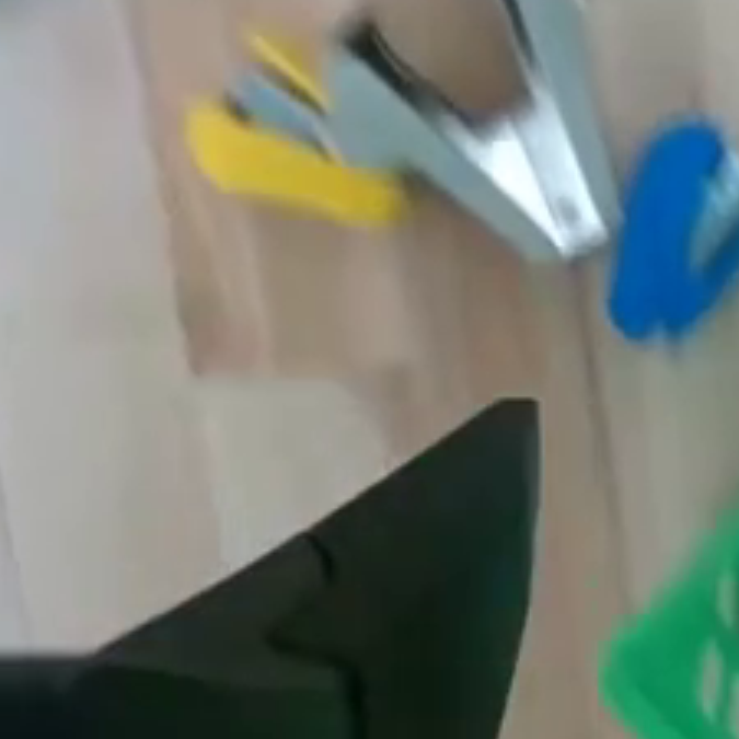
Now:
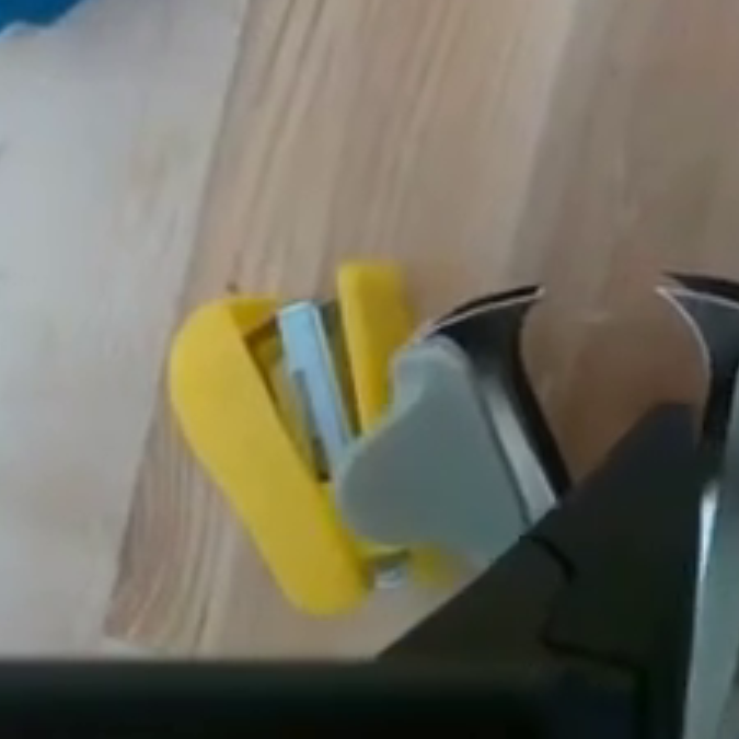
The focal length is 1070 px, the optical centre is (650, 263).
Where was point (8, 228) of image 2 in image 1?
[6, 142]
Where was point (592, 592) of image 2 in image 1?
on the gripper
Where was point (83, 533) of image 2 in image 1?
[151, 320]
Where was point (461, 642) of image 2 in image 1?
on the gripper
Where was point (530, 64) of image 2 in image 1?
out of view
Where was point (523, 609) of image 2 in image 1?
on the gripper
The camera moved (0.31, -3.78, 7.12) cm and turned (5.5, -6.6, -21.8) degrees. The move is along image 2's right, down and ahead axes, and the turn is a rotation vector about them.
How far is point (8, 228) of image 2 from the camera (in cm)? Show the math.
Same point in image 1: (6, 142)
Lens distortion: small
Without the rotation = (6, 142) rotated by (-5.5, 6.6, 21.8) degrees = (234, 55)
Disparity in x = 234 - 8 = 226 px
Pixels from centre = 234 - 650 = -416 px
Depth = (focal length · move right - pixels from centre · move ahead) / disparity = (1070 · 0.31 - (-416) · 7.12) / 226 = (331.7 - (-2961.92)) / 226 = 3293.62 / 226 = 14.6 cm
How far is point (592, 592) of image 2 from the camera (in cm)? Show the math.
Same point in image 1: it moves with the camera, so can't triangulate
Estimated depth ≈ 6.7 cm
